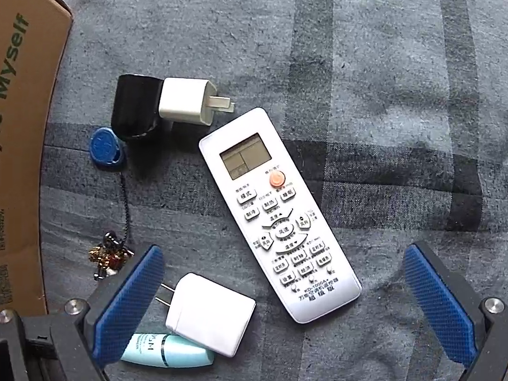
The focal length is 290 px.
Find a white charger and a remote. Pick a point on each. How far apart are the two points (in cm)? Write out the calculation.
White charger: pixel (211, 315), depth ≈ 15.9 cm
Remote: pixel (280, 219), depth ≈ 16.9 cm
Offset in the image plane ≈ 7.5 cm
Depth offset = 16.9 − 15.9 = 1.0 cm
Straight-line distance = √(offset in the image plane² + depth offset²) = √(7.5² + 1.0²) = 7.6 cm
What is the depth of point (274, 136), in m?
0.176
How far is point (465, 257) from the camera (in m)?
0.173
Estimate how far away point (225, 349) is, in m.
0.155
